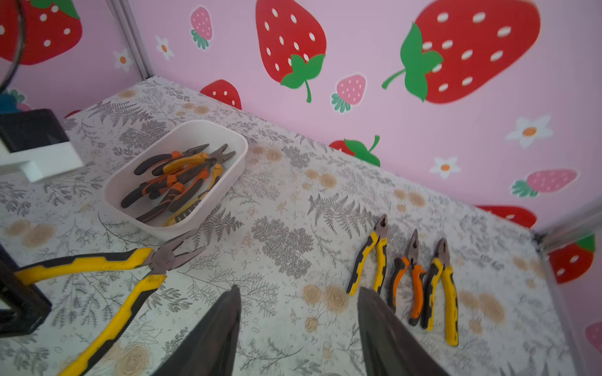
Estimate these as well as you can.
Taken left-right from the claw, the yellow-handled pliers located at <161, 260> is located 13.0 centimetres to the left.
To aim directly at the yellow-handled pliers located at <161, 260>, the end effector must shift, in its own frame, down.
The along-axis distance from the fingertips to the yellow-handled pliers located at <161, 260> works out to 8.6 centimetres.
